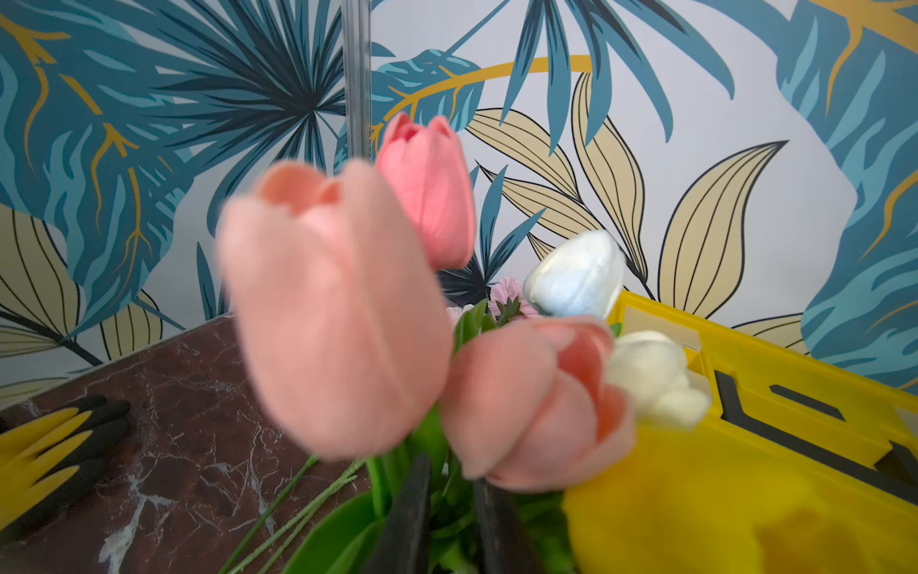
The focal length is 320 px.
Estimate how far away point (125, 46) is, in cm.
35.7
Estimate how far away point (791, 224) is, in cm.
31.7
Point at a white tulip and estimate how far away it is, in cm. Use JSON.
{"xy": [575, 283], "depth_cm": 12.5}
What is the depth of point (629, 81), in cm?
35.5
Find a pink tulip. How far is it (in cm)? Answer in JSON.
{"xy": [419, 158], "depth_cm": 9.3}
